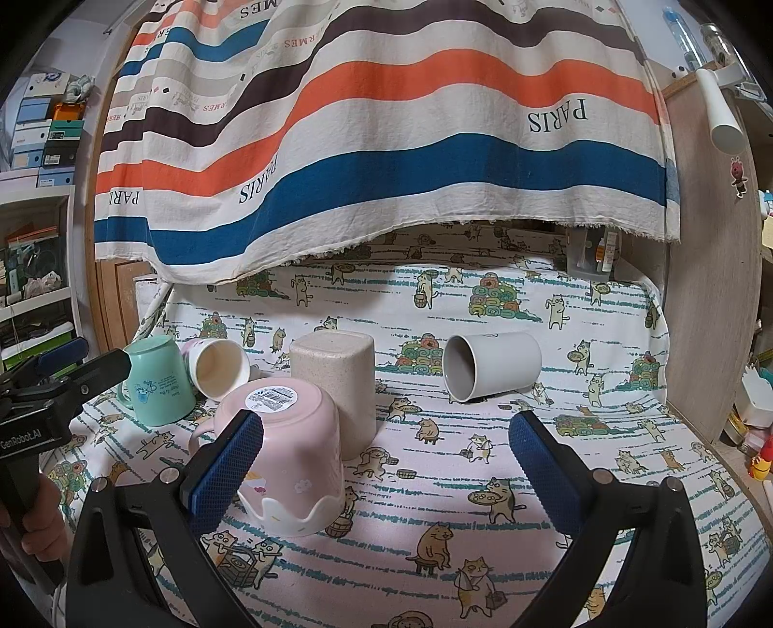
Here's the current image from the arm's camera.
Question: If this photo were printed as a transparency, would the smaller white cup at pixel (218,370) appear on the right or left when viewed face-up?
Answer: Left.

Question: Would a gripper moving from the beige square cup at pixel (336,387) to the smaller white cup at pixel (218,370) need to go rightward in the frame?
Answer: No.

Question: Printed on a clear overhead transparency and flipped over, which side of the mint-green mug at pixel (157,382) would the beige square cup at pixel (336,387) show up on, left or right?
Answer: Left.

